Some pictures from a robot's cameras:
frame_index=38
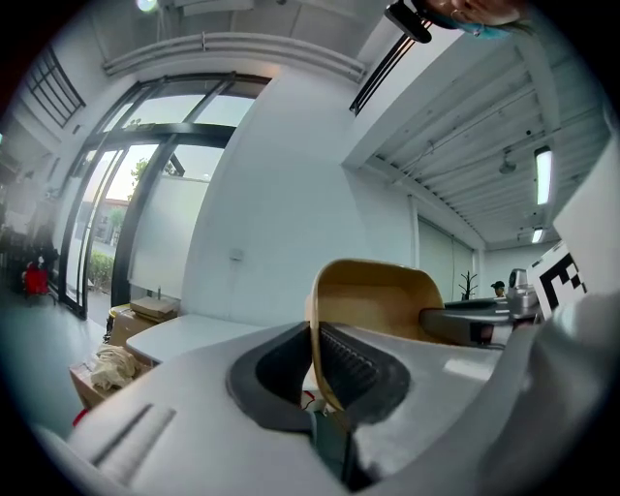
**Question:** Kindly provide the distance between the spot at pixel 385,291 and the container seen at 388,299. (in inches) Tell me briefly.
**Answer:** That's roughly 0.5 inches.

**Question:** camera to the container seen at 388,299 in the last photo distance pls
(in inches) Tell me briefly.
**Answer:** It's roughly 6.4 inches from the lens.

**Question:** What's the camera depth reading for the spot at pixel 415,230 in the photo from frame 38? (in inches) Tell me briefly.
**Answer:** It's roughly 66.6 inches from the lens.

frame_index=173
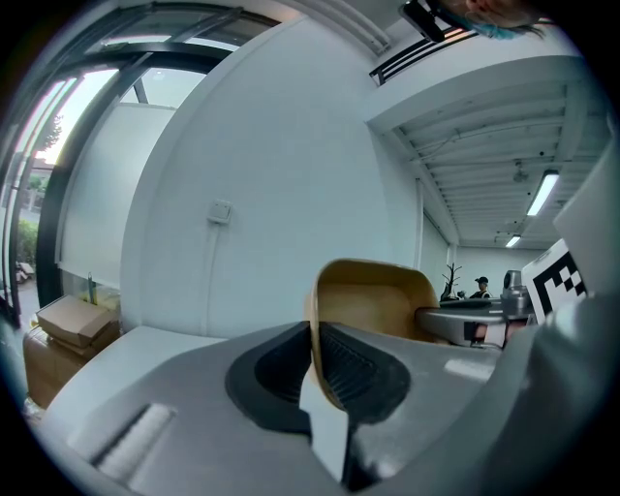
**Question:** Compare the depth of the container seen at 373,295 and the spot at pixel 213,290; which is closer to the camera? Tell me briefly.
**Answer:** That would be the container seen at 373,295.

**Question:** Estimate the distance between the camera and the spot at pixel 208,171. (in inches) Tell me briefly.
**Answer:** Looks like 18.5 inches.

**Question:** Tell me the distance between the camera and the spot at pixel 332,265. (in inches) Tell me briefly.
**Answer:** Maybe 5.2 inches.

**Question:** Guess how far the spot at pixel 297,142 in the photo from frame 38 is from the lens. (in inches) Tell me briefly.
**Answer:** That's 51.2 inches.

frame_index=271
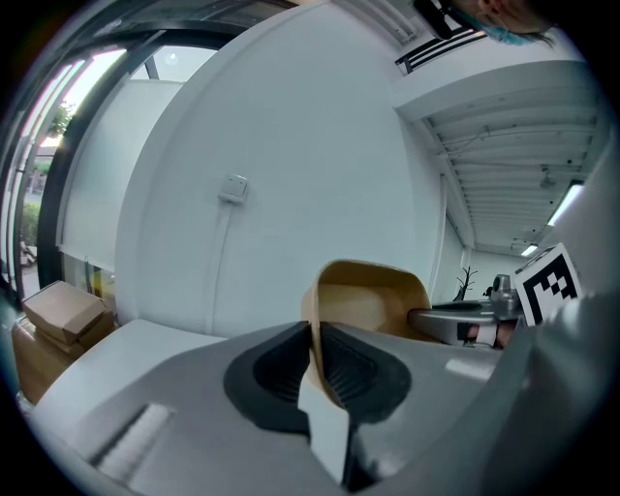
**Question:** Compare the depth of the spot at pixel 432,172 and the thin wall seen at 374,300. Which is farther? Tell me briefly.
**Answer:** The spot at pixel 432,172 is the more distant one.

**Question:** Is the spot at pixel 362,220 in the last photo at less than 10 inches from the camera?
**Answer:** no

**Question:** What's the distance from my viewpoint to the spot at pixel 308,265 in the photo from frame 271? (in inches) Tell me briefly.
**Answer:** It's roughly 22.8 inches from the lens.

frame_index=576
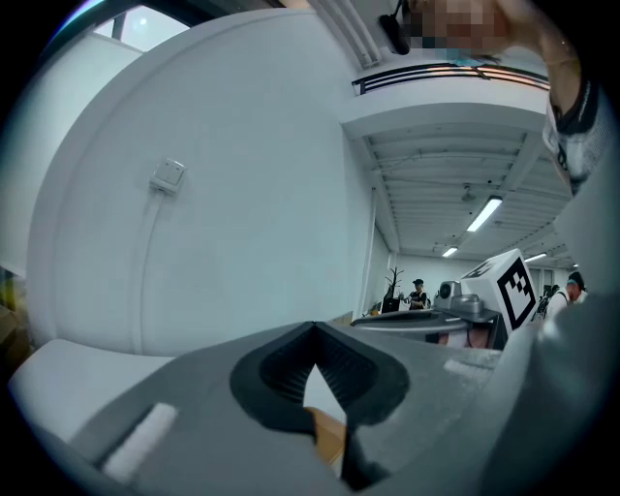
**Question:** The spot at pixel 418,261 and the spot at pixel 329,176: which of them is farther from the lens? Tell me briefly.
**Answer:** The spot at pixel 418,261 is the more distant one.

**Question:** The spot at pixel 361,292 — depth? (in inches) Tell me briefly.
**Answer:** It's about 67.5 inches away.

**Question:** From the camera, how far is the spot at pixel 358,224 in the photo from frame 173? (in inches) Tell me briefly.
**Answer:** 36.6 inches, roughly.

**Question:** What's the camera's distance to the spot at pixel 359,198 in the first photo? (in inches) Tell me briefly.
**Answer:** 57.1 inches or so.

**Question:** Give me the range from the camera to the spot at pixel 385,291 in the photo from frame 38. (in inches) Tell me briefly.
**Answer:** About 6.4 inches from the camera.

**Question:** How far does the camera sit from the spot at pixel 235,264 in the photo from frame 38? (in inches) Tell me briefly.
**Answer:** That's 39.3 inches.

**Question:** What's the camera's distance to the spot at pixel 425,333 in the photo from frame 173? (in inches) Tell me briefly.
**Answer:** Approximately 5.7 inches.

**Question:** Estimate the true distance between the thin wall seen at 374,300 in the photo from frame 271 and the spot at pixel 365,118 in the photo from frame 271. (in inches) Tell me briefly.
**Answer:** Close to 39.5 inches.

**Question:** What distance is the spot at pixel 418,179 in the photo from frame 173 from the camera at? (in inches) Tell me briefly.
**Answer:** Somewhere near 62.6 inches.

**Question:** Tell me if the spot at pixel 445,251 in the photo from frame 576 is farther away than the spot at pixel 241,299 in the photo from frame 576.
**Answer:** yes

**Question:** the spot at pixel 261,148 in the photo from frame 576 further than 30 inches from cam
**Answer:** no

